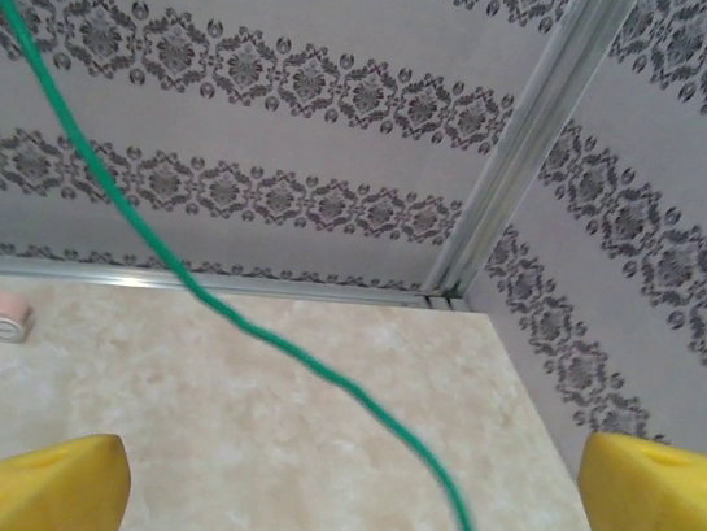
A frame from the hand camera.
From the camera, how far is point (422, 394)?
49.5 cm
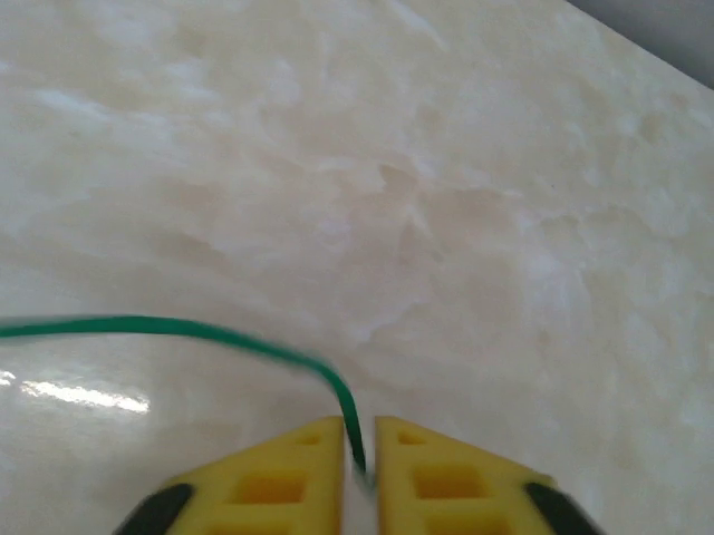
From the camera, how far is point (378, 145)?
15.2 cm
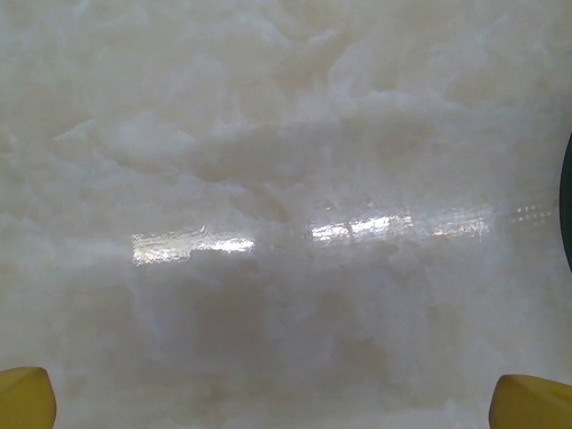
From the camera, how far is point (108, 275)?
21.7 cm
